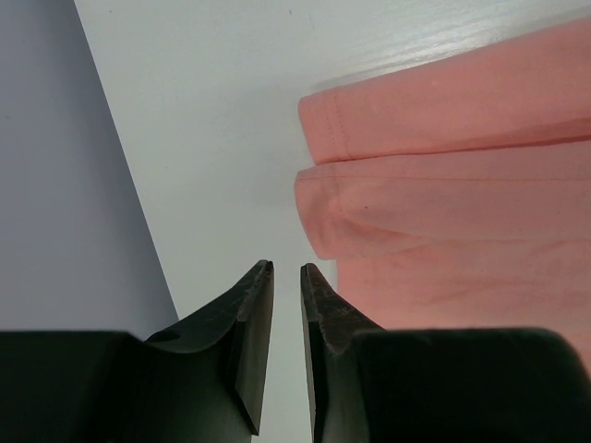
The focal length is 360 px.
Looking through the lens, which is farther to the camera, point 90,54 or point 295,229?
point 90,54

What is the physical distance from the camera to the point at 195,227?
304 mm

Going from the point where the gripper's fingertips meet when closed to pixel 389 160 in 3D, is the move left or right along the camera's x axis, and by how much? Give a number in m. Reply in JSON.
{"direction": "right", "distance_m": 0.055}

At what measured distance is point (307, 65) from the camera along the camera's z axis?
0.675ft

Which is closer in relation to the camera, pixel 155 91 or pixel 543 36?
pixel 543 36

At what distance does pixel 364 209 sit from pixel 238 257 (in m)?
0.127

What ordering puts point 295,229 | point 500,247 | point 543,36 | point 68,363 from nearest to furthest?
point 68,363 < point 543,36 < point 500,247 < point 295,229

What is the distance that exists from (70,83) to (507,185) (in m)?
0.338

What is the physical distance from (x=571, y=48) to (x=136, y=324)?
39.5cm

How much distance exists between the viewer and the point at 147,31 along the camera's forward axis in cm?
25.5

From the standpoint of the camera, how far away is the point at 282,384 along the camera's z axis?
1.053ft

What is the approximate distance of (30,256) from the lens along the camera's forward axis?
286 mm

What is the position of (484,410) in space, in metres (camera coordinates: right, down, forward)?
(0.016, 0.015, 0.030)

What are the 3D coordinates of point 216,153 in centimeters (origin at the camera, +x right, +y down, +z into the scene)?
(-5.9, -5.3, 26.3)

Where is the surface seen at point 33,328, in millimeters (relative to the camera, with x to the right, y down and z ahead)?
(-215, 83, 291)

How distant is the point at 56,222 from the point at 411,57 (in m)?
0.299

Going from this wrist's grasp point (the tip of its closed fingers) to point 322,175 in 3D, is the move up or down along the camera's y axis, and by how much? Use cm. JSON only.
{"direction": "up", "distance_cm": 4.5}

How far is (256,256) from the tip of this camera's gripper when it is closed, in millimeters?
134

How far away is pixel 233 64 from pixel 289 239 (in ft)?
0.399

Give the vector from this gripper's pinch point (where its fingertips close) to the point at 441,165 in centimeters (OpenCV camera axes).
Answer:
(7.9, -4.7, 3.3)

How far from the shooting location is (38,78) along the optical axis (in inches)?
11.23

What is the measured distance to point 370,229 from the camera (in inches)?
8.07

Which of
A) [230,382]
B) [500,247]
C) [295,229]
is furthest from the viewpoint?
[295,229]

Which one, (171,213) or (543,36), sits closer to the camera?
(543,36)

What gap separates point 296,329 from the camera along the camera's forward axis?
0.287 metres

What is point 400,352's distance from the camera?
3.3 cm

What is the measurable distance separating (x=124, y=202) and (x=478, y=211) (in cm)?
30.5
